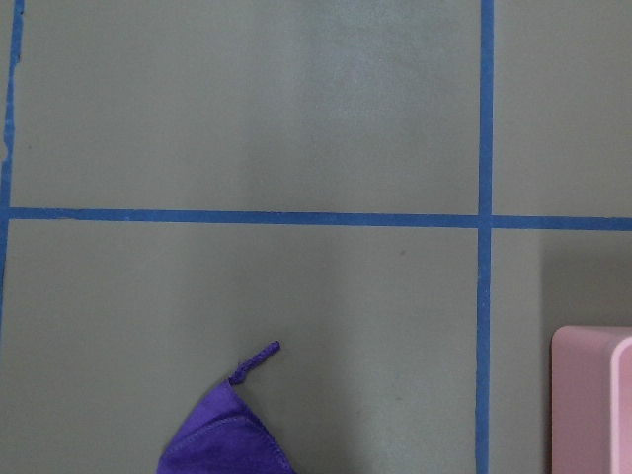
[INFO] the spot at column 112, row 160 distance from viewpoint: 385 millimeters
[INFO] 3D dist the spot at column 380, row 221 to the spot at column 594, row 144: 175 millimeters
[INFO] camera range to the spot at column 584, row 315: 347 millimeters
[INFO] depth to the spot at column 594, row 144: 352 millimeters
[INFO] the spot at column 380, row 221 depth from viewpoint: 363 millimeters
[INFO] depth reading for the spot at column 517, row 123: 357 millimeters
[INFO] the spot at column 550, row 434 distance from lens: 345 millimeters
